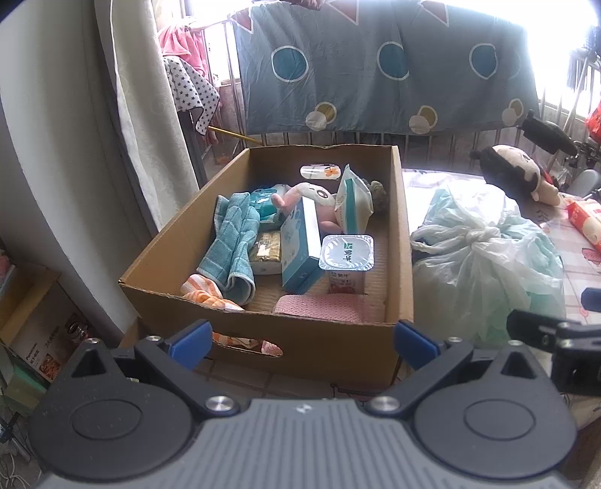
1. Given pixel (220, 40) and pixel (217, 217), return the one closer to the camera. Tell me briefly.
Pixel (217, 217), it seems.
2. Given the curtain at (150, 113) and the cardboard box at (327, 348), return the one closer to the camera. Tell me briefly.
The cardboard box, it seems.
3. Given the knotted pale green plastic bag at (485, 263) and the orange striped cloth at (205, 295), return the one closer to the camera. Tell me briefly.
The knotted pale green plastic bag, it seems.
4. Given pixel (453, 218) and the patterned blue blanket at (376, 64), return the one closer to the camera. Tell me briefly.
Pixel (453, 218), it seems.
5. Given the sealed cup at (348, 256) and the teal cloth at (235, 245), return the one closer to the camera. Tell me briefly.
The sealed cup, it seems.
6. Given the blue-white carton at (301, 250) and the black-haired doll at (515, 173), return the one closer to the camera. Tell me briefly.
The blue-white carton, it seems.
